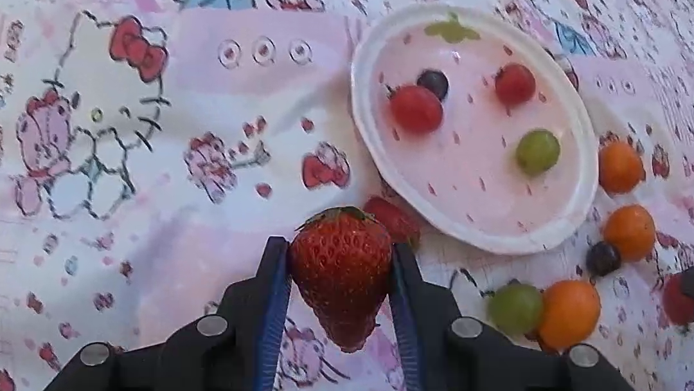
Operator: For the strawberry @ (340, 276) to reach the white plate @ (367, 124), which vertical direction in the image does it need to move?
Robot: up
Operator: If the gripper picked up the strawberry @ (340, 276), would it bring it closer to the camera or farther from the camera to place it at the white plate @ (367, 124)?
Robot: farther
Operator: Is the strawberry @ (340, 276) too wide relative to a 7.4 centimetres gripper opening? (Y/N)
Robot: N
